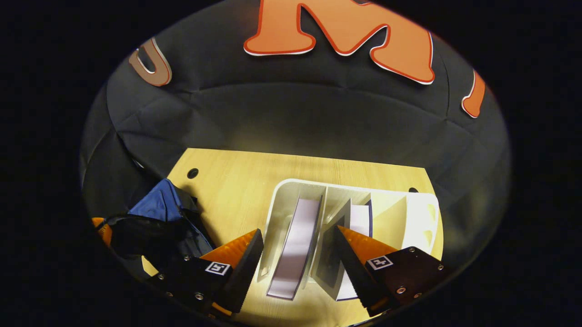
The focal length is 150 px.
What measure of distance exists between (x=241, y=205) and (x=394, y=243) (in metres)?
0.404

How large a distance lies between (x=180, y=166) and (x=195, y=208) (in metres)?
0.297

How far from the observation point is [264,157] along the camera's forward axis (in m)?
0.508

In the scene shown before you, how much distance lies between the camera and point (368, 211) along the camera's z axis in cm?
15.5

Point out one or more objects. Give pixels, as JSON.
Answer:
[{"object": "schoolbag", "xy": [159, 204]}, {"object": "bookshelf", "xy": [422, 213]}]

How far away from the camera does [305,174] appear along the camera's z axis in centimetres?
45.9

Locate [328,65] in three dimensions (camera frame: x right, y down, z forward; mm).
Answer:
(63, -200, 188)

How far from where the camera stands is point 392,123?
286mm

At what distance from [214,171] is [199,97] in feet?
0.984

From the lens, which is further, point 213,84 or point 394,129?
point 394,129

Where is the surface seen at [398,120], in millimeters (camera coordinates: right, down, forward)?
(260, -129, 269)

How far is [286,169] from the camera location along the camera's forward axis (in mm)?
473

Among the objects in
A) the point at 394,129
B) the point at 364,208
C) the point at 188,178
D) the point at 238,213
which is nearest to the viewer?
the point at 364,208

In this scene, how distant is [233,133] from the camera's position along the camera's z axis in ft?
1.397

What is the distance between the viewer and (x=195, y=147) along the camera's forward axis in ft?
1.808

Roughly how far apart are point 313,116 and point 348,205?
0.802 ft

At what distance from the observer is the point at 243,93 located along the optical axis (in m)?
0.270

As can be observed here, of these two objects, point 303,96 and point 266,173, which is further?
point 266,173
